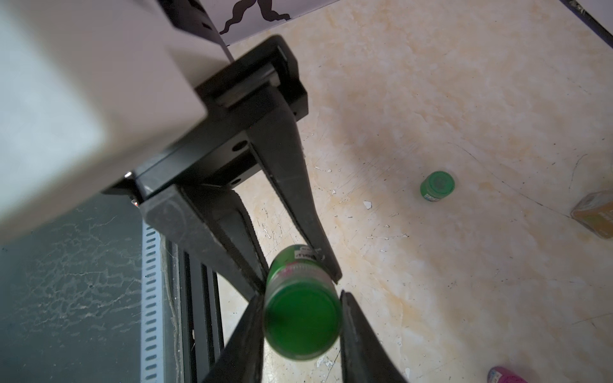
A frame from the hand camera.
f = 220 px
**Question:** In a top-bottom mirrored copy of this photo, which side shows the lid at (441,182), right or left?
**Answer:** right

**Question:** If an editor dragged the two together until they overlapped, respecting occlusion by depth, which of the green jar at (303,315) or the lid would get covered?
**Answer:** the lid

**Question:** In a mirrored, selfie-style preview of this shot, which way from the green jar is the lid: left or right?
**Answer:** left

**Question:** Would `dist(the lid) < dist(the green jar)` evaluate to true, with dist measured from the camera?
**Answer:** no

